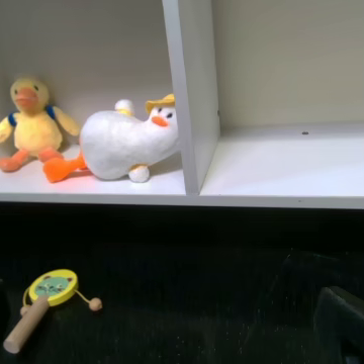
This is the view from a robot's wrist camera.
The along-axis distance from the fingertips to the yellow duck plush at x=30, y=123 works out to 36.5 cm.
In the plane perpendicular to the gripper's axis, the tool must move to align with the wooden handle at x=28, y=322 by 12.9 cm to the left and 18.1 cm down.
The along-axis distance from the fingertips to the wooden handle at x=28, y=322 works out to 13.2 cm.
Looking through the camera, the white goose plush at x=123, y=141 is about 34.8 cm away.
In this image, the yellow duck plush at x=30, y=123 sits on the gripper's left.
